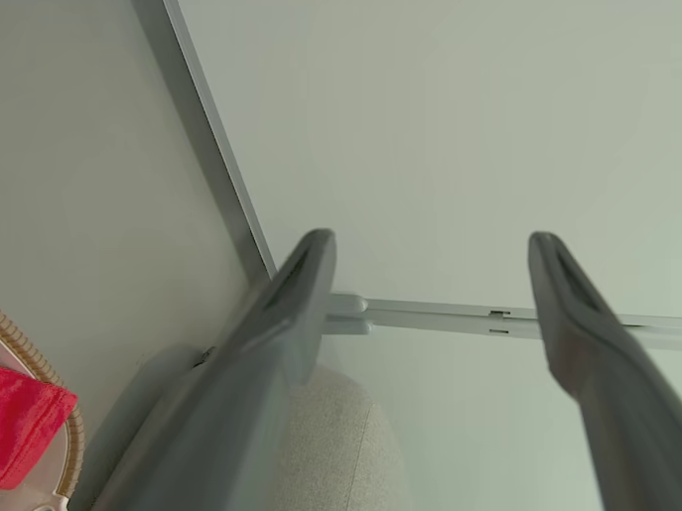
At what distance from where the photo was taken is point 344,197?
0.749 metres

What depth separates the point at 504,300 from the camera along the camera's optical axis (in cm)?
80.7

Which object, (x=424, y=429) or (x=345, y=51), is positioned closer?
(x=345, y=51)

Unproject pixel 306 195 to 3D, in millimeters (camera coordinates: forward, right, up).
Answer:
(769, -50, 93)

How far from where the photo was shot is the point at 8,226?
1.742 feet

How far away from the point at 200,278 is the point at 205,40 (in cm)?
37.4

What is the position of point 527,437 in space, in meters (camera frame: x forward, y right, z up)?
(1.077, 0.424, -0.414)

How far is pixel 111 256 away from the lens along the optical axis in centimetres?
66.0

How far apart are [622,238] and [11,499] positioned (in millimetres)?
732

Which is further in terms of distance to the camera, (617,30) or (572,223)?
(572,223)

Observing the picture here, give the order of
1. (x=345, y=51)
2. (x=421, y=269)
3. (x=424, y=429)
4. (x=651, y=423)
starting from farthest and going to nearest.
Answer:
(x=424, y=429) > (x=421, y=269) > (x=345, y=51) > (x=651, y=423)

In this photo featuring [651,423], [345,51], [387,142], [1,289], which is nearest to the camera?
[651,423]

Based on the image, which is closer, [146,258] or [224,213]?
[146,258]

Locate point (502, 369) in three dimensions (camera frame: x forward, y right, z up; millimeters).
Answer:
(937, 319, -226)

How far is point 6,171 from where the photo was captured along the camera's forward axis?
0.523 metres

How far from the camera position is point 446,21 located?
1.718ft

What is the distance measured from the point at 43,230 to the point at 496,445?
3.308 ft

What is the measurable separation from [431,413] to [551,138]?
0.734m

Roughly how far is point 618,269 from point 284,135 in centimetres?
53.7

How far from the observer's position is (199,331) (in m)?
0.847

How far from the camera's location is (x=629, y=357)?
68mm

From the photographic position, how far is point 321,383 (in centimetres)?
65.7

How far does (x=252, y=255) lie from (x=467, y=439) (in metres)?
0.659
